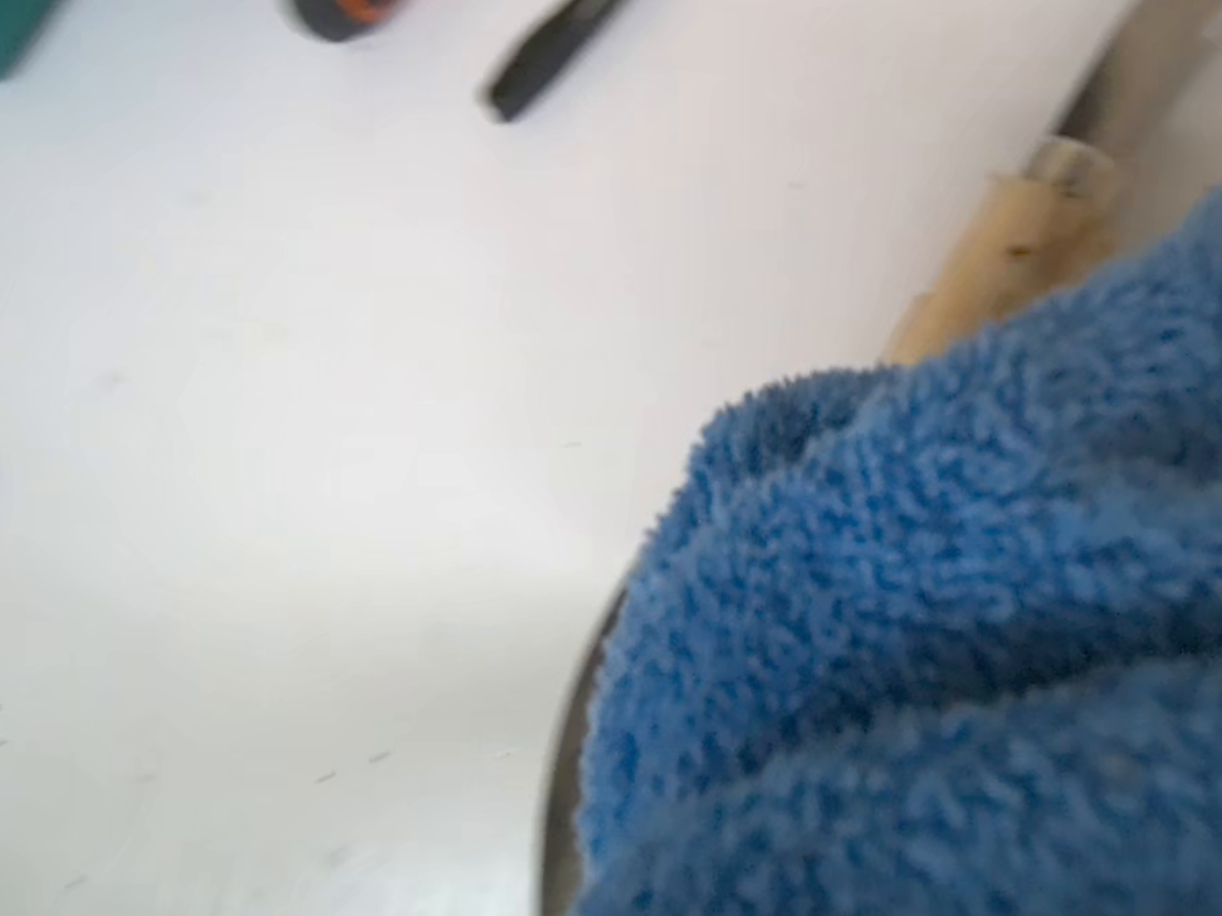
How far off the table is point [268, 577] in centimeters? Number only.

0.0

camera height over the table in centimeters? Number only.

16.8

